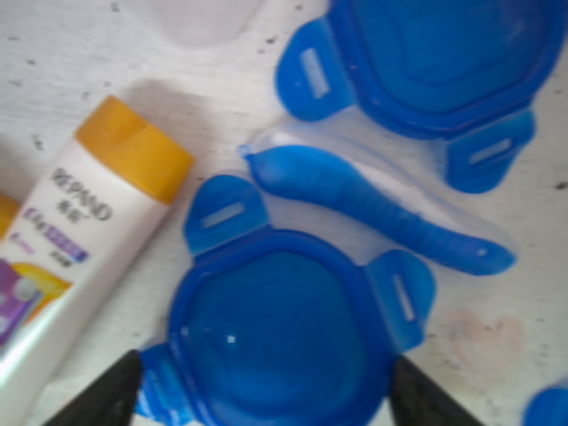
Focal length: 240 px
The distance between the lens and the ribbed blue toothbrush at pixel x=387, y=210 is 9.5 cm.
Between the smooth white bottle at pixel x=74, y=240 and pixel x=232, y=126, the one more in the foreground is the smooth white bottle at pixel x=74, y=240.
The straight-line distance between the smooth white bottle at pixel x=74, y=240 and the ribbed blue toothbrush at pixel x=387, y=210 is 11.0 cm.
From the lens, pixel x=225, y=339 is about 9.1 cm away.
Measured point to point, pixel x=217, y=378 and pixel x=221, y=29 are 13.2 cm apart.
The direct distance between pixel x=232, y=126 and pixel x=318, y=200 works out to 4.6 cm.
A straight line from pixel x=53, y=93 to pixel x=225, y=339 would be 11.9 cm long.
